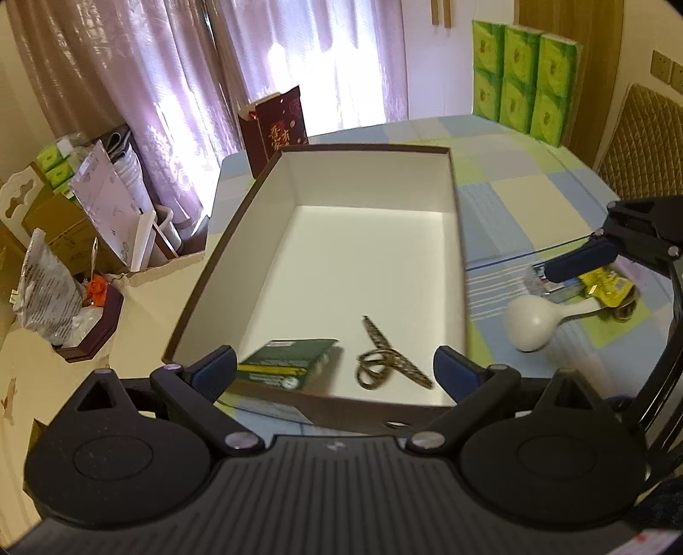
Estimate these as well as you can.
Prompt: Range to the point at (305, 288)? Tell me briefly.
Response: Close to 42.1 centimeters.

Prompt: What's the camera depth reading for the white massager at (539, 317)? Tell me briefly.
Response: Depth: 31.0 centimeters.

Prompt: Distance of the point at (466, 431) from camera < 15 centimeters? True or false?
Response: true

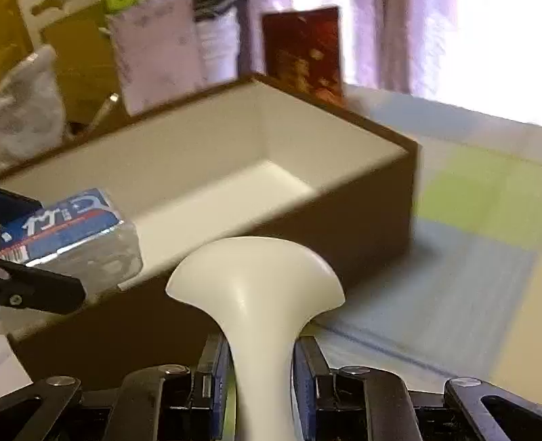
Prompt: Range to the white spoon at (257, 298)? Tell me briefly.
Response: Close to 14.7 centimeters.

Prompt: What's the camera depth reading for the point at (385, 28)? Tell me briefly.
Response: Depth: 151.9 centimeters.

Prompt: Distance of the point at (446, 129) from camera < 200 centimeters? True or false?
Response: true

